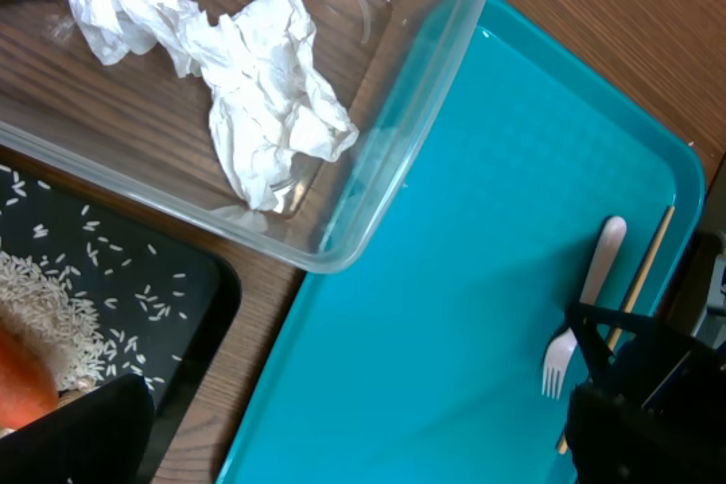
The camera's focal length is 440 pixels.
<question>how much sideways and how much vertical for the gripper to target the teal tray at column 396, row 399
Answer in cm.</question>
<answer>right 3 / down 18</answer>
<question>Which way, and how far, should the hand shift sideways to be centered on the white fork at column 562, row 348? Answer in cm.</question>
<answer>right 17</answer>
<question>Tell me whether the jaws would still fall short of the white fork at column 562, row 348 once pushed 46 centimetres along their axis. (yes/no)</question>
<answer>no</answer>
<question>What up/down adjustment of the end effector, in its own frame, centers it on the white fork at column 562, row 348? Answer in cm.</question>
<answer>down 17</answer>
